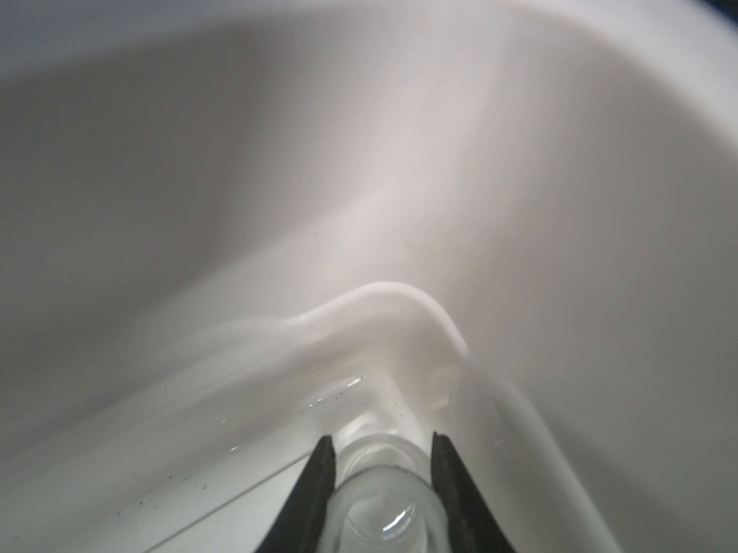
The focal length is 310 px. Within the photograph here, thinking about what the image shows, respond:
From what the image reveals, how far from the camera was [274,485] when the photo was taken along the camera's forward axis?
161mm

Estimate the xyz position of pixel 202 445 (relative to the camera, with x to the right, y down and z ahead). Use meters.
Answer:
(-0.086, 0.083, 0.166)

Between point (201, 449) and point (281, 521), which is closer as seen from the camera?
point (281, 521)

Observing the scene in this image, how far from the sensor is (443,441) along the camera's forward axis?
0.286 feet

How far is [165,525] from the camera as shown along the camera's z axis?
15.4 cm

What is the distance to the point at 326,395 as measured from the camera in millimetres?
175

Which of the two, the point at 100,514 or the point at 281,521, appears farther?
the point at 100,514

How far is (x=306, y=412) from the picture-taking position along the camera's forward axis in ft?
0.57

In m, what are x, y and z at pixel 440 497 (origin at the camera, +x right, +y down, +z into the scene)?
(0.018, 0.052, 0.077)

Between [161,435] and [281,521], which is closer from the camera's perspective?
[281,521]

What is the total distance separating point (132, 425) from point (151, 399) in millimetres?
14

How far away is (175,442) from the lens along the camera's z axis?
166mm

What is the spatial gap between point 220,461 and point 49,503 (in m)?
0.08

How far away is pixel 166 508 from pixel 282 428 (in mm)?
62

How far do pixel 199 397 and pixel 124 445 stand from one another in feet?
0.13

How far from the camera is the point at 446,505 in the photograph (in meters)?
0.07

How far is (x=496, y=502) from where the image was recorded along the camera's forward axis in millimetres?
161

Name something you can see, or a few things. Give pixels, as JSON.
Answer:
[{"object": "clear glass flask", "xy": [384, 483]}]
